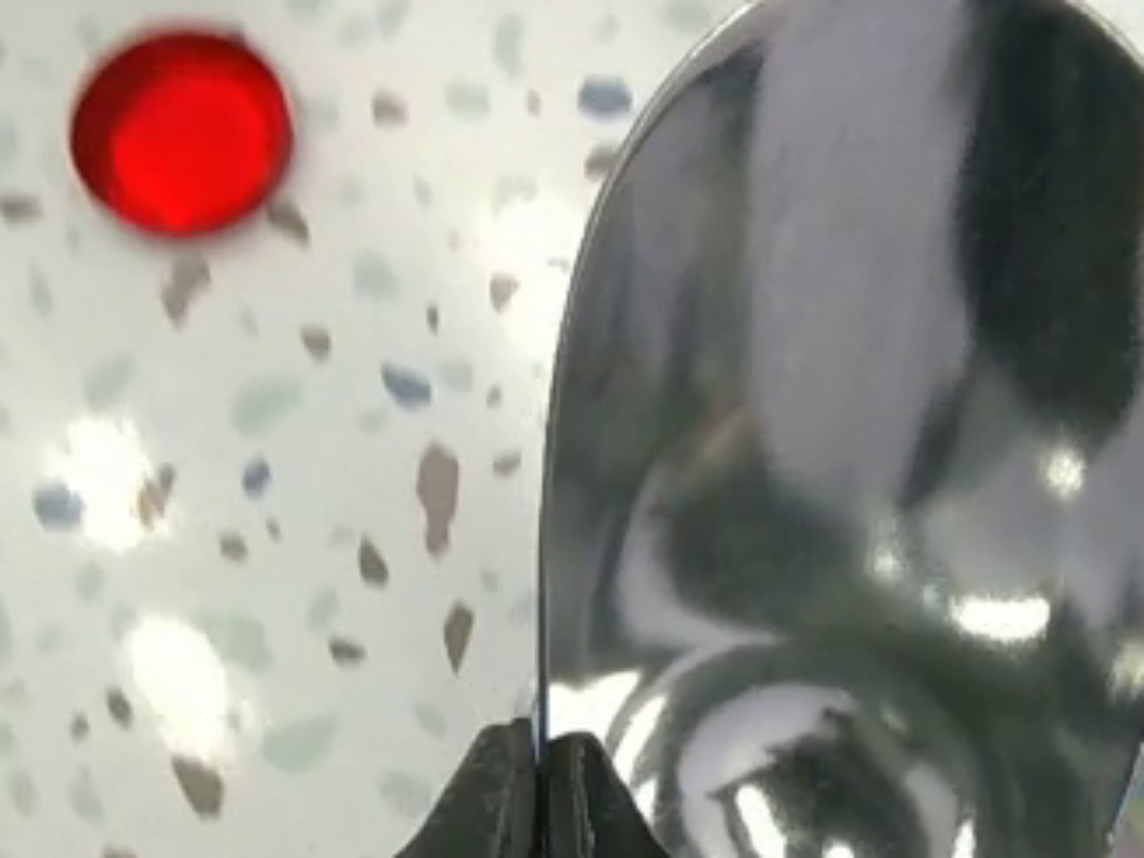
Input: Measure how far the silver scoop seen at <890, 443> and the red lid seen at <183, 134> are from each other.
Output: 334 mm
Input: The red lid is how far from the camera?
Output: 406 mm
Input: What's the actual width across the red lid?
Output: 63 mm
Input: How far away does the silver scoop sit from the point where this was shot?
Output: 128 mm
